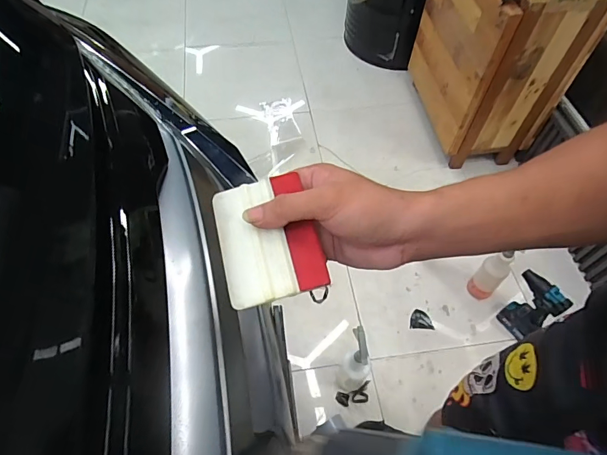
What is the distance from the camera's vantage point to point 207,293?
42.1cm

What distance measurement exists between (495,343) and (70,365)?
1.262 m

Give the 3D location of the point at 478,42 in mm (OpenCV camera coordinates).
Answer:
(577, -611, 1364)

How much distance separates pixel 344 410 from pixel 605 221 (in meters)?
1.075

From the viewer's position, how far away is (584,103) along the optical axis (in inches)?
60.58

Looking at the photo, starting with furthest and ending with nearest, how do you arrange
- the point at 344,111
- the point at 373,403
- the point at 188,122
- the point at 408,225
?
1. the point at 344,111
2. the point at 373,403
3. the point at 188,122
4. the point at 408,225

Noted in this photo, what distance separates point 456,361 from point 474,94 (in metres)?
0.928

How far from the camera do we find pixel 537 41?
1294 mm

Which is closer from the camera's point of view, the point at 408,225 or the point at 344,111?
the point at 408,225

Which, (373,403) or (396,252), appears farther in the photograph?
(373,403)

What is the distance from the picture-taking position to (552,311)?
1220 mm

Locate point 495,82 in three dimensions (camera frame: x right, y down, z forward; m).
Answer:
(0.664, -0.503, 1.427)

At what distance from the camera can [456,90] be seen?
1581 mm

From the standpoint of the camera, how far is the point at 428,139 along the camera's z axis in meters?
1.933

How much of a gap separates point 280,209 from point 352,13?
6.819 ft

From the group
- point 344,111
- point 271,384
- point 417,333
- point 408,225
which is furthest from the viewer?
point 344,111

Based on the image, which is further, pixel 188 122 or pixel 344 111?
pixel 344 111

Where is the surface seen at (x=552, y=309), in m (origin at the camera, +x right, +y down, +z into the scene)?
(0.735, 0.241, 1.220)

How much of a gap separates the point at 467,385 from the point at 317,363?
2.489 feet

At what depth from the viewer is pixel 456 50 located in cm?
156.3

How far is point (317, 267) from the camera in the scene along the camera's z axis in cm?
30.4

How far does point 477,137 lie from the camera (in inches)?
65.07

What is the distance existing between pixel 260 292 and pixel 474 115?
150.1cm
